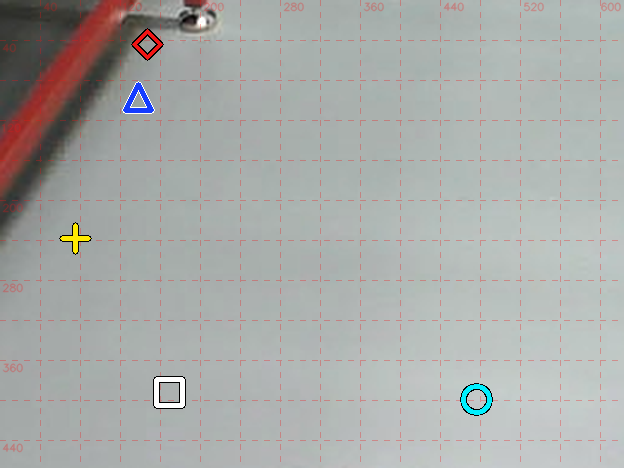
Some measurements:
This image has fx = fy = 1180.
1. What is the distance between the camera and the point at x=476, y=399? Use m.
1.60 metres
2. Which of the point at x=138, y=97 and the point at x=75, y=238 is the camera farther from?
the point at x=138, y=97
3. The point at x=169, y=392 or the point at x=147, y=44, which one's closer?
the point at x=169, y=392
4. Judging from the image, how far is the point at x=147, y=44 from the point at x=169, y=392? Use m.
1.02 metres
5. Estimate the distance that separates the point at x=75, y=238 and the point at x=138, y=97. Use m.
0.45 metres
